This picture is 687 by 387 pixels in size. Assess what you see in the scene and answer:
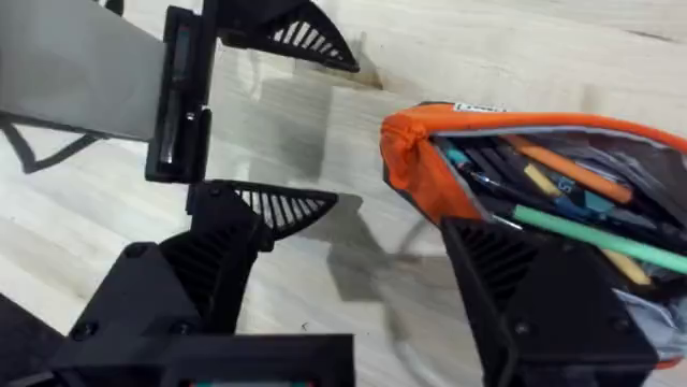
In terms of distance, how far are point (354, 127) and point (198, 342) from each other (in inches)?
10.75

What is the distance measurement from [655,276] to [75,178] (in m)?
0.550

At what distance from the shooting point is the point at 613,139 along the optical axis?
0.840 ft

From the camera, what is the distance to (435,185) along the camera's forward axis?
24.6 centimetres

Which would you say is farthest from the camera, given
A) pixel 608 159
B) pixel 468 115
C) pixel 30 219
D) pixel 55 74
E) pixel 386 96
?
pixel 30 219

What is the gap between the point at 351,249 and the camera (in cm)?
34.7

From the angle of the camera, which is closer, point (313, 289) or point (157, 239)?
point (313, 289)

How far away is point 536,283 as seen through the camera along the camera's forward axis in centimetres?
12.4

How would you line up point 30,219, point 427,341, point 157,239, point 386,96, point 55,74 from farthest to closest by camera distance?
point 30,219 → point 157,239 → point 386,96 → point 427,341 → point 55,74

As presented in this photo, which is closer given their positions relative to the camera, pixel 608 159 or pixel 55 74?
pixel 55 74

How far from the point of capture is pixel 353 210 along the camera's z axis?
0.349 meters

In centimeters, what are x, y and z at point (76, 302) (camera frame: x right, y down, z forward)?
(-30.2, 12.8, 43.5)

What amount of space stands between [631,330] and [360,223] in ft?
0.819

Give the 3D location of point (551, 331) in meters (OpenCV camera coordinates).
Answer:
(0.055, 0.039, 0.107)

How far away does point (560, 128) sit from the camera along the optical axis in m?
0.221

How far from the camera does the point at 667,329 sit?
9.43 inches

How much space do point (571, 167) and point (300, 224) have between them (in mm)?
191

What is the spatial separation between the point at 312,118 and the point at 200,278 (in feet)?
0.826

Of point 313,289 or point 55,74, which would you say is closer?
point 55,74

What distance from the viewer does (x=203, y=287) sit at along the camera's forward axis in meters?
0.132

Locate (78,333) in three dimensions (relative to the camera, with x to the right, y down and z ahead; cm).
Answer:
(-7.6, 4.1, 11.0)

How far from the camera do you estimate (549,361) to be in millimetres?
100

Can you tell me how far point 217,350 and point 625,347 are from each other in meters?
0.104
